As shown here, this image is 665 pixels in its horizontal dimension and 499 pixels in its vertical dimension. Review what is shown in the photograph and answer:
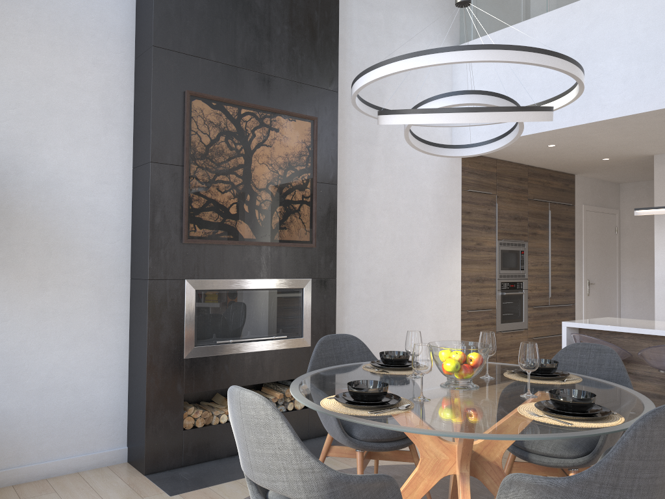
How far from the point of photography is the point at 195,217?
12.3 ft

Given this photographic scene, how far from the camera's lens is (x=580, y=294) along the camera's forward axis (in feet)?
24.3

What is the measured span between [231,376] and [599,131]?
12.3 ft

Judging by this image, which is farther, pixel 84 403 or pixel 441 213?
pixel 441 213

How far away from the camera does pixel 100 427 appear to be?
3.69 meters

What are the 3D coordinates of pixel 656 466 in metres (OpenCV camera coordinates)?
(0.98, 0.66, 1.75)

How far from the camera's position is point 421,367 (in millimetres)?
2247

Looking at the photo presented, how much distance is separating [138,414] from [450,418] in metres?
2.36

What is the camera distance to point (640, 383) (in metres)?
4.57

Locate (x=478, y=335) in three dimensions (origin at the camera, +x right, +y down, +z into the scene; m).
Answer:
(1.55, 0.91, 6.10)

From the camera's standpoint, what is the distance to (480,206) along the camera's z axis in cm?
615

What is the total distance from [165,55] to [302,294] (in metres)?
1.90

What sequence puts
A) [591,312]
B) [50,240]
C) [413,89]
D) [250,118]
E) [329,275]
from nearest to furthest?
[50,240]
[250,118]
[329,275]
[413,89]
[591,312]

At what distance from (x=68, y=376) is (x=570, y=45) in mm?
4637

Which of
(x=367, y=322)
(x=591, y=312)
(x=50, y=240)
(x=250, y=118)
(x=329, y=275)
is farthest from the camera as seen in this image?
(x=591, y=312)

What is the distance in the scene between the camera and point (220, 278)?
12.7 feet

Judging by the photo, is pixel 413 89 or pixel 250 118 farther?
pixel 413 89

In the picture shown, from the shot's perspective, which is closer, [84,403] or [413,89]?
[84,403]

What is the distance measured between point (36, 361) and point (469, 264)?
414cm

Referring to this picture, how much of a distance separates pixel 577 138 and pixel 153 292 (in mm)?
4012

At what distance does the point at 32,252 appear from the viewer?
3.46 metres

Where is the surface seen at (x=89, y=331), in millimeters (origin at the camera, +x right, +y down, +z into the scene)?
(-1543, 518, 3663)

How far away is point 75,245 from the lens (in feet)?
11.9
